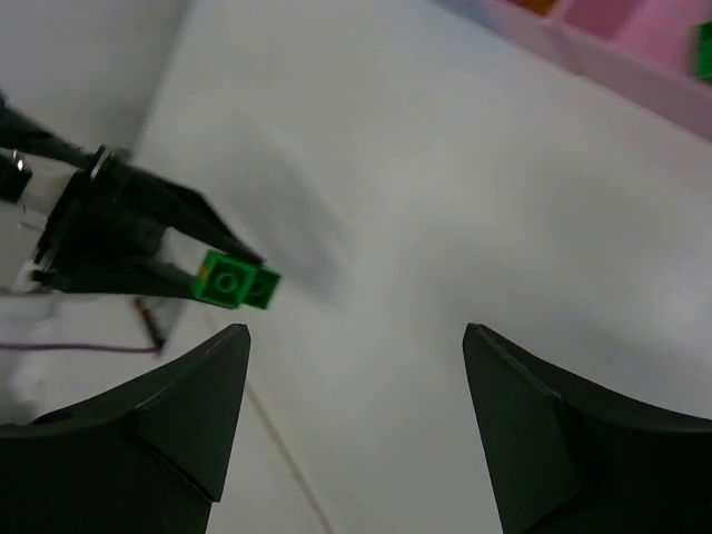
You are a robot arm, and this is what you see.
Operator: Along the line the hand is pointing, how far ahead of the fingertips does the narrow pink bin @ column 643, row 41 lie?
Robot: about 0.207 meters
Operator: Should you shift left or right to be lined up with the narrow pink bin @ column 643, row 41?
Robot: right
